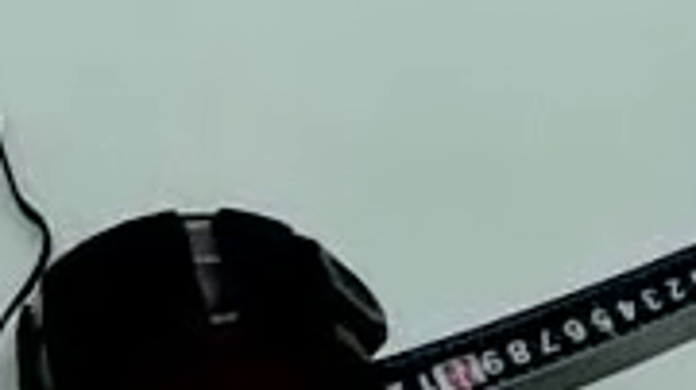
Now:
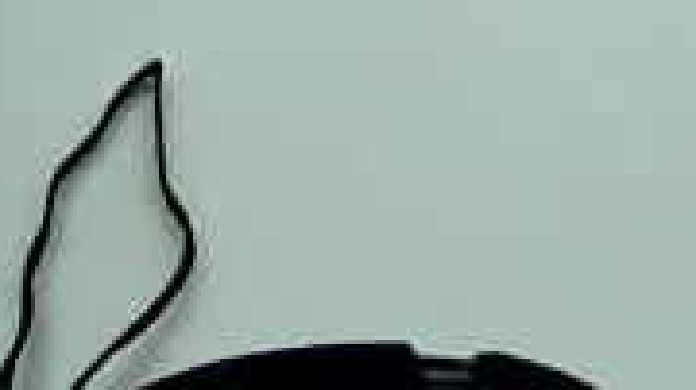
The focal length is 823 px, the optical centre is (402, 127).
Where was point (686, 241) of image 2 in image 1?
[393, 161]
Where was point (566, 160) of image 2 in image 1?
[299, 124]
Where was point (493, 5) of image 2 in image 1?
[232, 24]
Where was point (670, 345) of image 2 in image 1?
[389, 231]
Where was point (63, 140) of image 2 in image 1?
out of view
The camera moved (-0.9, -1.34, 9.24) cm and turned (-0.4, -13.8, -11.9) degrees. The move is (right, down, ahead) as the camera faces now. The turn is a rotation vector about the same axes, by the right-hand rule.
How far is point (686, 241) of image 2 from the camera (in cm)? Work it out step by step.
Same point in image 1: (393, 161)
Lens distortion: too large to triangulate
Depth ≈ 21.3 cm
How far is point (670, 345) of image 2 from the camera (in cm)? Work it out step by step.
Same point in image 1: (389, 231)
Lens distortion: too large to triangulate
Depth ≈ 18.7 cm
